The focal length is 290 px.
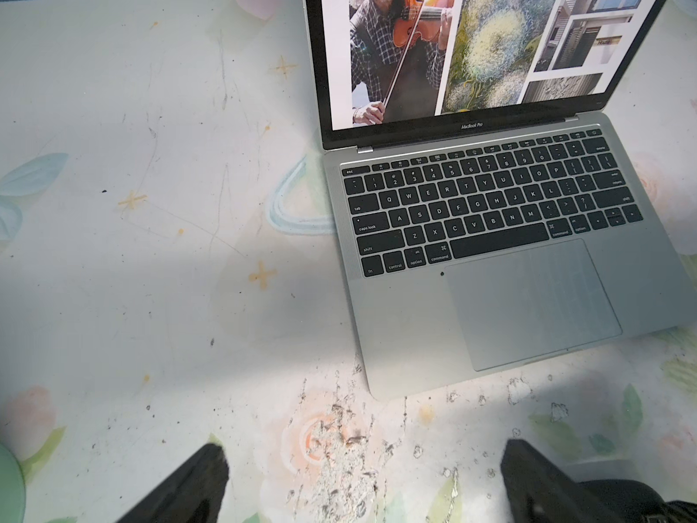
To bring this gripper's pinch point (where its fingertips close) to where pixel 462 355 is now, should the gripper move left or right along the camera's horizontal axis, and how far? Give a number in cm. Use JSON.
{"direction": "right", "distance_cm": 8.8}

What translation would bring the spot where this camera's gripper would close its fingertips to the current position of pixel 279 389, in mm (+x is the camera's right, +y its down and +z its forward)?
(-59, 38, 135)

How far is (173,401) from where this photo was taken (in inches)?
8.82

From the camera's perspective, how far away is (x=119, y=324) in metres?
0.242

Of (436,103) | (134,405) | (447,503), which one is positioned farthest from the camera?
(436,103)

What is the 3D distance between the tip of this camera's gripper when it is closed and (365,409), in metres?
0.142

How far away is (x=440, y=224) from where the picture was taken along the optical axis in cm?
26.5

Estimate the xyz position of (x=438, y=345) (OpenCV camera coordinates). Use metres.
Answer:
(0.074, 0.065, 0.233)

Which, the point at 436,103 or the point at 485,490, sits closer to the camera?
the point at 485,490

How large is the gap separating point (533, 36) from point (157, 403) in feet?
1.306

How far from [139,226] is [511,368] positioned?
0.338m

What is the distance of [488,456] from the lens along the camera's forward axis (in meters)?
0.213

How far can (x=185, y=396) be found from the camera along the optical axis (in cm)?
22.5

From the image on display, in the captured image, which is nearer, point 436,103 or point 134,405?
point 134,405

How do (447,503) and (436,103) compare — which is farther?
(436,103)

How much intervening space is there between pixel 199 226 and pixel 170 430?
0.154 m

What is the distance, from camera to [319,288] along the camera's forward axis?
252 mm

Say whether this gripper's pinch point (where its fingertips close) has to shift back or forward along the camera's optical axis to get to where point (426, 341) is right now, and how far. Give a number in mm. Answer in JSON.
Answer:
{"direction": "forward", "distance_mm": 142}

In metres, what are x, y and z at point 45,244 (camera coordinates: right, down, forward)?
(-0.253, -0.013, 0.262)

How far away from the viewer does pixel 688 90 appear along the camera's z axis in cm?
33.0

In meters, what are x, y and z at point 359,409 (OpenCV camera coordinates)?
(0.009, 0.109, 0.223)

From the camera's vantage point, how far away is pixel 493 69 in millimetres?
252

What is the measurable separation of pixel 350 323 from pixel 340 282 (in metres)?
0.034

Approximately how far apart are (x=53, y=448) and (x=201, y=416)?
0.101 meters

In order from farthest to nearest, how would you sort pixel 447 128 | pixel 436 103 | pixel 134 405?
pixel 447 128
pixel 436 103
pixel 134 405

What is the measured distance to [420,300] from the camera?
24.5 centimetres

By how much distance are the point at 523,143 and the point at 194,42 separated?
1.183ft
